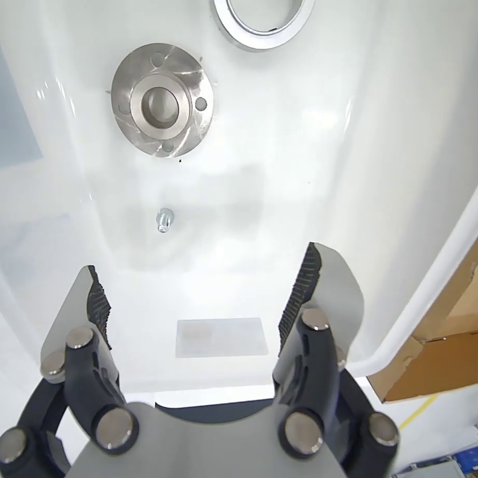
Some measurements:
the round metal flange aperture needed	6 centimeters.
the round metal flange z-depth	13 centimeters.
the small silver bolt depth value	17 centimeters.
